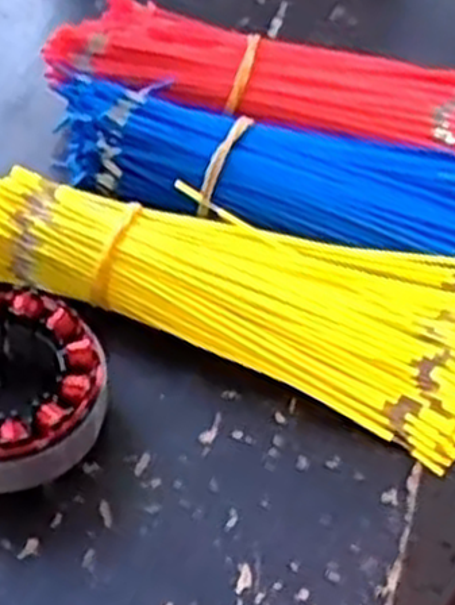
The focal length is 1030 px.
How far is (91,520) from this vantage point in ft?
1.354

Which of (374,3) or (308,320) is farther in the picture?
(374,3)

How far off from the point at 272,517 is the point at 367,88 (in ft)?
0.827

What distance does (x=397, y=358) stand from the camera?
44.6 centimetres

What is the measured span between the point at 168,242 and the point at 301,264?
2.39 inches

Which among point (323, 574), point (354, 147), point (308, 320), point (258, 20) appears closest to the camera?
point (323, 574)

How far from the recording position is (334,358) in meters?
0.449

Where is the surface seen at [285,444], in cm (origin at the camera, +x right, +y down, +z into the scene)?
(2.5, 6.2, 44.5)

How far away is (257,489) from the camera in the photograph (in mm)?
428

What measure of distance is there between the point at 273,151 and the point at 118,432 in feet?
0.536

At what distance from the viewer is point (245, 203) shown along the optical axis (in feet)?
1.636

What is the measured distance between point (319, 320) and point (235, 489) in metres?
0.083

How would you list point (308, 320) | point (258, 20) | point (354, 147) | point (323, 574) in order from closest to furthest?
point (323, 574) → point (308, 320) → point (354, 147) → point (258, 20)

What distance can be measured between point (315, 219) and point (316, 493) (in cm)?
13.5

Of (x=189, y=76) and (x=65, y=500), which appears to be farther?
(x=189, y=76)

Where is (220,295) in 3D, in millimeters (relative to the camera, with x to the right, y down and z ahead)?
(-3, -3, 458)

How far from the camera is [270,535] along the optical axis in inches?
16.19

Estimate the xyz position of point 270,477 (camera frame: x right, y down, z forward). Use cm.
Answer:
(1.8, 7.4, 43.3)

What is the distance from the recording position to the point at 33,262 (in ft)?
1.555

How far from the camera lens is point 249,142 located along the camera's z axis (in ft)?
1.707

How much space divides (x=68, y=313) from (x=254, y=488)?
10.7 centimetres

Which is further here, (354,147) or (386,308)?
(354,147)

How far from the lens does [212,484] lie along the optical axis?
1.408ft
